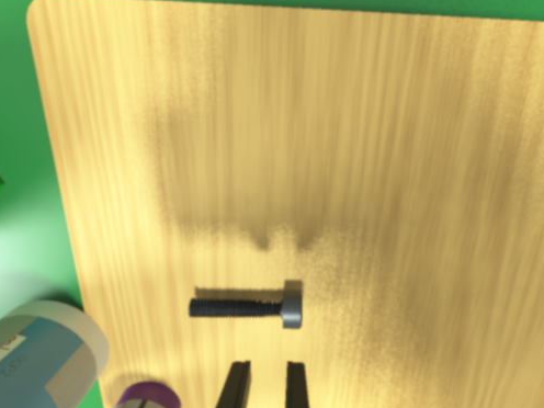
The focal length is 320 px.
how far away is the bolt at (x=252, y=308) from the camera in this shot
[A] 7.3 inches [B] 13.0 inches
[A] 7.3 inches
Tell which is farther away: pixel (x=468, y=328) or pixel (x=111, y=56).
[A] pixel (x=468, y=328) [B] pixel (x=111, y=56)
[A] pixel (x=468, y=328)
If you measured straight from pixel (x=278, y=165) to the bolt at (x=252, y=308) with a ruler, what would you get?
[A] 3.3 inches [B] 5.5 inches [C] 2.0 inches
[A] 3.3 inches
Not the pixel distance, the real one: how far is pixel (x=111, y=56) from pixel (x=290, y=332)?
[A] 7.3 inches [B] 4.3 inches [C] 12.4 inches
[A] 7.3 inches
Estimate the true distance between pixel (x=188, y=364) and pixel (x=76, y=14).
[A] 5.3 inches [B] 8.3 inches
[B] 8.3 inches
